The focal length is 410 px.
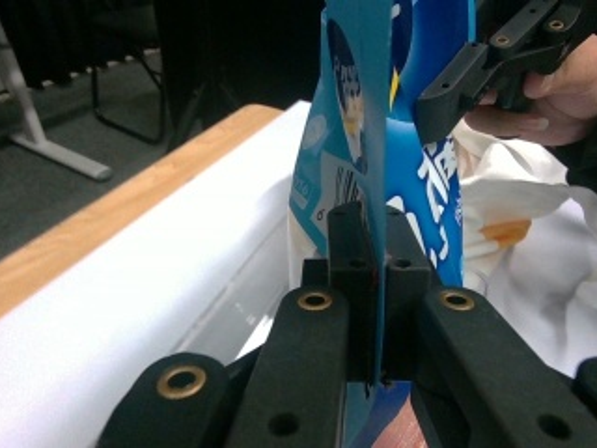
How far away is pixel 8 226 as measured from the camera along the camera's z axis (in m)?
1.329

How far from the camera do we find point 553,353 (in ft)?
1.049

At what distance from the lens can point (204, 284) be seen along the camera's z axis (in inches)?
14.23

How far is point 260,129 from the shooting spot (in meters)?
0.594

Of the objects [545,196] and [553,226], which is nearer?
[545,196]

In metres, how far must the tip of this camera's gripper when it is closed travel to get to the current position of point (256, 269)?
0.275

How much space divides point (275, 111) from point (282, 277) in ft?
1.300

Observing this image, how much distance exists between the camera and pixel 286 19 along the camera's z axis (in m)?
1.469

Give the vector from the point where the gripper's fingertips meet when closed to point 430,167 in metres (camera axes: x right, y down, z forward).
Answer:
(0.036, -0.031, 0.048)

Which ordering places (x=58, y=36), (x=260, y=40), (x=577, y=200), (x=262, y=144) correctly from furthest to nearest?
(x=58, y=36) → (x=260, y=40) → (x=262, y=144) → (x=577, y=200)

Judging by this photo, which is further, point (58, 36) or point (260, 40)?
point (58, 36)

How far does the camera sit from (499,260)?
0.390m

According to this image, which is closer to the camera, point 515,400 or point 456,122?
point 515,400

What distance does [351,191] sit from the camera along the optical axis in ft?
0.374

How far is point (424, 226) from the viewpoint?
0.157m

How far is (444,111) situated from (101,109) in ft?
6.999

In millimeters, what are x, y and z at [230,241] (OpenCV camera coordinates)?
(-67, 18, 406)

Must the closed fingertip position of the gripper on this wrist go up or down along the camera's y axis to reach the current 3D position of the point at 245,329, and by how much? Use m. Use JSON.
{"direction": "down", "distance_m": 0.077}

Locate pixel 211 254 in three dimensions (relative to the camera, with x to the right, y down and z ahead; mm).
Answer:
(-82, 29, 391)

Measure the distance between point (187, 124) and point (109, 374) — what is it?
1.401 m

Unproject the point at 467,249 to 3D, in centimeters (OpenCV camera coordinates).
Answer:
(15.2, 2.3, 35.5)

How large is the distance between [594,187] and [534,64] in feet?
0.577

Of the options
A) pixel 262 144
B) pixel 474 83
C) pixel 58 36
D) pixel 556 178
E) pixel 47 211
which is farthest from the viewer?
pixel 58 36

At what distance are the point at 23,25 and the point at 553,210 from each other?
230.2cm

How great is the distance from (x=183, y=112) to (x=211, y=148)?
1097 millimetres

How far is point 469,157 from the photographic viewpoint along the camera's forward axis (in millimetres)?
512

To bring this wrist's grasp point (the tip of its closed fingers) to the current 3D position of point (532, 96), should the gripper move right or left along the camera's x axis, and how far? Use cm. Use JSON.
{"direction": "right", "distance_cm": 10.5}
